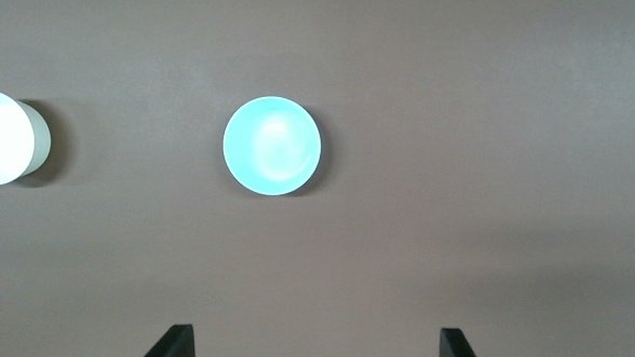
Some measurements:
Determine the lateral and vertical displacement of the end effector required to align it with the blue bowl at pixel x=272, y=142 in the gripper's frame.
83 mm left; 70 mm up
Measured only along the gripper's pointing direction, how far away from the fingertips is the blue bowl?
388 mm
